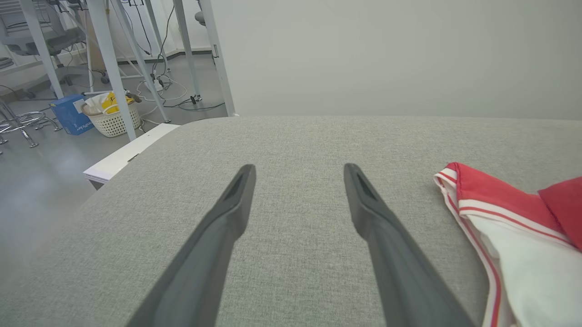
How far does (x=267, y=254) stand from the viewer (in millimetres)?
198

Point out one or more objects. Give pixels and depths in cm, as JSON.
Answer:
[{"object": "blue box", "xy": [67, 113], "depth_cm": 122.0}, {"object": "garment", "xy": [523, 236], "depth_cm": 16.2}, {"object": "white basket", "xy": [112, 121], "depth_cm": 118.3}]

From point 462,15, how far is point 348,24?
0.809 ft

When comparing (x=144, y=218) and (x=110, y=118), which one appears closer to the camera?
(x=144, y=218)

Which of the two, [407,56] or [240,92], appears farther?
[240,92]

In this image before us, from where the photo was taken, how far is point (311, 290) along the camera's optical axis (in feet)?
0.56

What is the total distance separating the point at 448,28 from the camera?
1.594 feet

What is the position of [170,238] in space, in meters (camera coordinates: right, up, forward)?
(-0.121, -0.084, 0.222)

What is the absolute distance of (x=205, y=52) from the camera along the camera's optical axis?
263.1cm

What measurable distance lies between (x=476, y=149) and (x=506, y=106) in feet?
1.41

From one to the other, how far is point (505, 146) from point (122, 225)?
1.632 ft

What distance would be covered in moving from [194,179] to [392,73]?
0.54 metres

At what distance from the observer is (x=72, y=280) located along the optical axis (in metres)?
0.20

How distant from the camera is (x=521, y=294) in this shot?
0.14m

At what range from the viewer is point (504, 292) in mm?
146

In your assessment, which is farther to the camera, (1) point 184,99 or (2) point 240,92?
(1) point 184,99

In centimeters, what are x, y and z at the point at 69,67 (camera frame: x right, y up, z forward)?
(-218.6, 87.0, 207.8)

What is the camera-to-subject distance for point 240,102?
2.348ft
